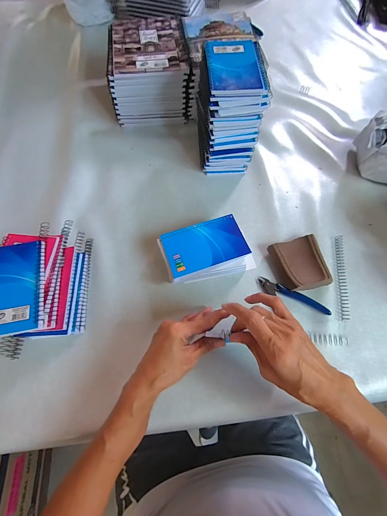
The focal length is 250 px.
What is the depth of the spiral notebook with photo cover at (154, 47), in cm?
51.9
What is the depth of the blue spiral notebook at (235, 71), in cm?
39.9
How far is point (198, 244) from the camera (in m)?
0.400
